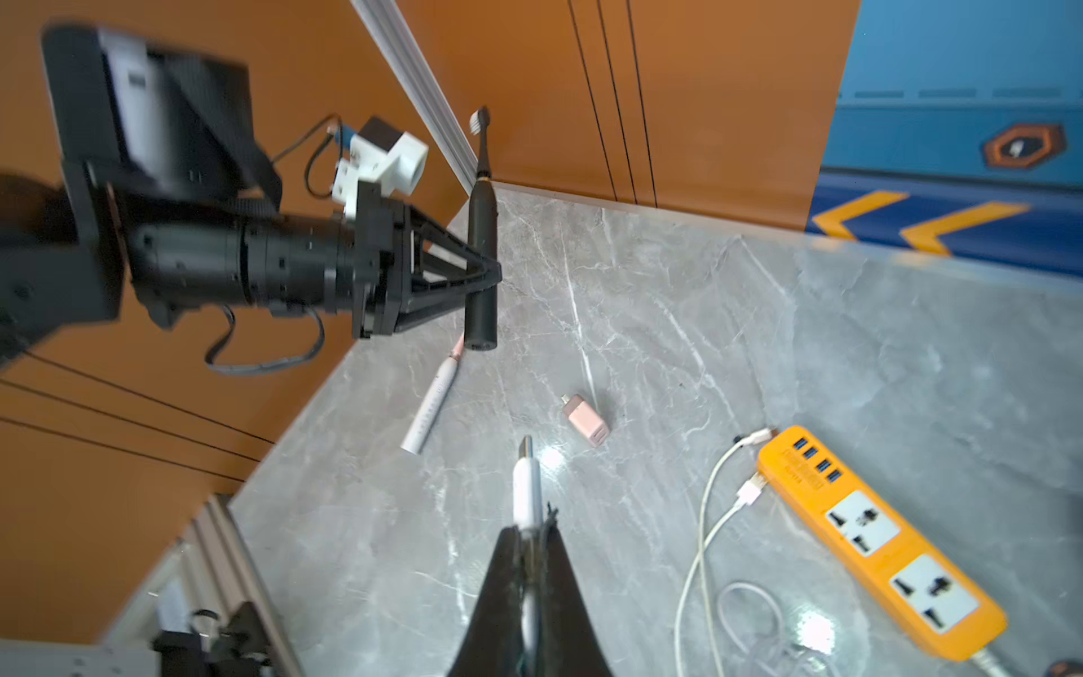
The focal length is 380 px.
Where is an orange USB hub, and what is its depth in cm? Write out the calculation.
Position in the image: (949, 616)
Opposite edges: (850, 571), (903, 519)
Apparent size = √((903 − 850)² + (571 − 519)²) = 74 px
Physical size ≈ 5.4 cm
Distance = focal length × physical size / apparent size = 380 × 5.4 / 74 = 27.7 cm
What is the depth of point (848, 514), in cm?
30.3
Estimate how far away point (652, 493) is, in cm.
39.0
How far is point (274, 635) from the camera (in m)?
0.471
